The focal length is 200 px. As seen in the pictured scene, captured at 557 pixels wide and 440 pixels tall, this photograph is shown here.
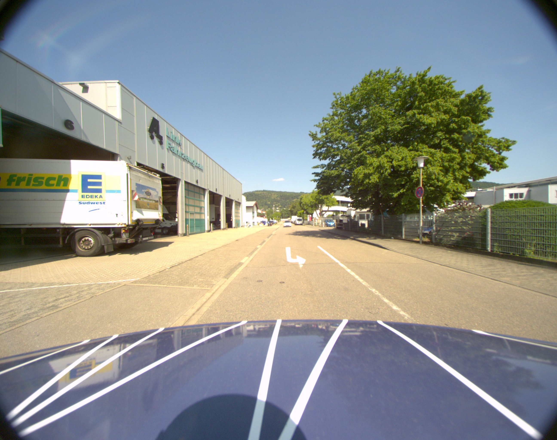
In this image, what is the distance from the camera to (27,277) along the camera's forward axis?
17.9 feet

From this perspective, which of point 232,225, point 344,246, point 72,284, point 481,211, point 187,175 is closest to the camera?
point 72,284

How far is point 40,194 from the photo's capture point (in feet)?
23.0

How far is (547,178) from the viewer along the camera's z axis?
46.9 meters

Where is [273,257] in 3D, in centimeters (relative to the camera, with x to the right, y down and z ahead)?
(-30, 158, 869)

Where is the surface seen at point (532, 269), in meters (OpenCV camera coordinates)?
(7.23, 1.36, 5.60)

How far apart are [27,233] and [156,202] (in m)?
4.45

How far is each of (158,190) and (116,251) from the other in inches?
139

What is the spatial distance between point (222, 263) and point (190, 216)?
485 inches

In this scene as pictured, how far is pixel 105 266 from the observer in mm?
6690

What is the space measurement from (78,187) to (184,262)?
4635mm

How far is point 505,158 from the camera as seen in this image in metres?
11.2

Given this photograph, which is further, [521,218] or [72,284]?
[521,218]

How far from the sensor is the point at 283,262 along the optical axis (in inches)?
303

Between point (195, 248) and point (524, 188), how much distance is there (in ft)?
241

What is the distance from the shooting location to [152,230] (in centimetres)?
914

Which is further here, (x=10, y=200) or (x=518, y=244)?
(x=10, y=200)

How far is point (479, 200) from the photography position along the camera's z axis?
54.8 meters

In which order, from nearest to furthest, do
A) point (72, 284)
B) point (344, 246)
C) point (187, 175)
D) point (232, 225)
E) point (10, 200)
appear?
point (72, 284), point (10, 200), point (344, 246), point (187, 175), point (232, 225)

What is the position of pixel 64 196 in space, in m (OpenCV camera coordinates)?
(-7.78, -0.94, 7.08)

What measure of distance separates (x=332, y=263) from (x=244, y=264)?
10.9 ft

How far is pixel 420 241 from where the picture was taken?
13085 mm
